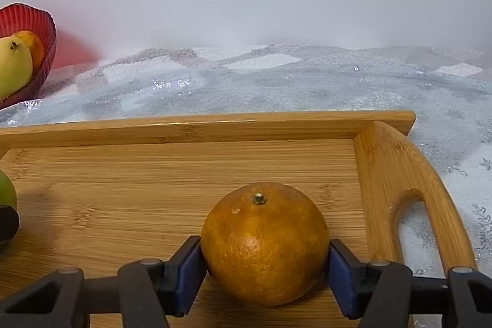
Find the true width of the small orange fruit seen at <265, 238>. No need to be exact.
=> 4 cm
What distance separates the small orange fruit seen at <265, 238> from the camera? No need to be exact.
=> 12 cm
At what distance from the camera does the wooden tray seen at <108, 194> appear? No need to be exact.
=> 23 cm
